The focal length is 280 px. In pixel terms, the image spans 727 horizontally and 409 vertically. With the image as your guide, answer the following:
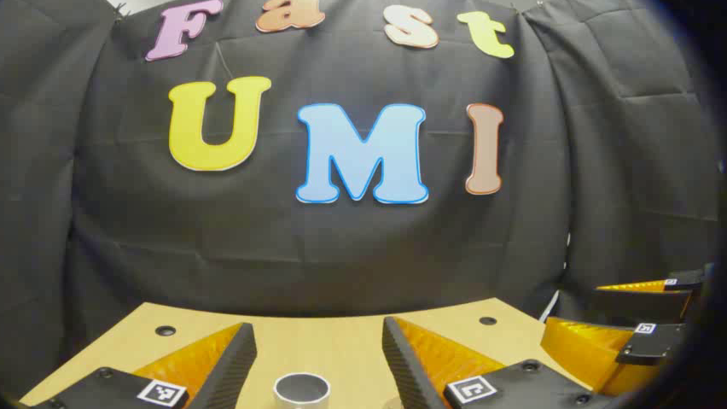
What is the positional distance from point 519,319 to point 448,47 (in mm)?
1014

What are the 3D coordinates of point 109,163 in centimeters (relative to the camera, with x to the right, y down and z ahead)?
(-81.0, -15.2, 58.8)

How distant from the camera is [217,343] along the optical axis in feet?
0.340

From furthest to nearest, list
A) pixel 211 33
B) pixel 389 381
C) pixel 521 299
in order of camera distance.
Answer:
pixel 521 299 → pixel 211 33 → pixel 389 381

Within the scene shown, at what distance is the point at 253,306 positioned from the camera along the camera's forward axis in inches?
28.40

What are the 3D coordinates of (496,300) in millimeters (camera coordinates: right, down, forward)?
(502, 395, 866)

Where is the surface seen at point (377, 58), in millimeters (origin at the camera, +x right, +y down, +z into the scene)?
(60, -493, 713)

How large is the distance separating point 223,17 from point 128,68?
1.320 ft

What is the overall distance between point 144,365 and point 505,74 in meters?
1.341

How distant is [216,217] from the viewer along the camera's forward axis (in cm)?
67.8

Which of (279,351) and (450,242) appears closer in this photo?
(279,351)

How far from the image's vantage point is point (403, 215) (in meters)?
0.767

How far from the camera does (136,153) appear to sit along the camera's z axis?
61.2cm

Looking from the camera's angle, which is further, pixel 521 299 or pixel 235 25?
pixel 521 299

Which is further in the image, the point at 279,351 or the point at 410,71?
the point at 410,71

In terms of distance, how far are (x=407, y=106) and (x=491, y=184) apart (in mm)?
363

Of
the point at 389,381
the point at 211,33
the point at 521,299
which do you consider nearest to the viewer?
the point at 389,381

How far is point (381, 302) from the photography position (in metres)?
0.774

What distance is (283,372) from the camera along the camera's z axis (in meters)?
0.447

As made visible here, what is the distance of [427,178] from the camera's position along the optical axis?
764 mm

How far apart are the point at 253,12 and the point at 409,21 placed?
0.522 metres

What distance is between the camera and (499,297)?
0.807 metres

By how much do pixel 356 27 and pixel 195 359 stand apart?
93.9 centimetres
